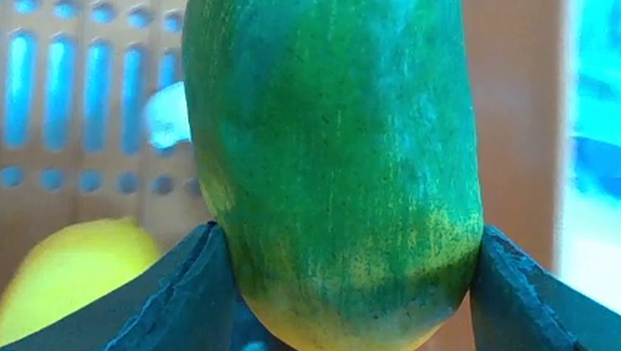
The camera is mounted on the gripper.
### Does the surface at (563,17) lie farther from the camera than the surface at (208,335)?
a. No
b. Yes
b.

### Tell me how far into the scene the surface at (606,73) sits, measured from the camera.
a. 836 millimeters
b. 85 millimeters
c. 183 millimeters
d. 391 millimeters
d.

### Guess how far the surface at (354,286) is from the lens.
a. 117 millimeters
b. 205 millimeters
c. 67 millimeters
a.

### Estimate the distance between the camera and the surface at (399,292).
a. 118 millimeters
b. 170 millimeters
a.

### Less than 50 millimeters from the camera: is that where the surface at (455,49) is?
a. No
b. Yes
a.

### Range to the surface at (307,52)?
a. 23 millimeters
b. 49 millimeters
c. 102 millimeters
c.

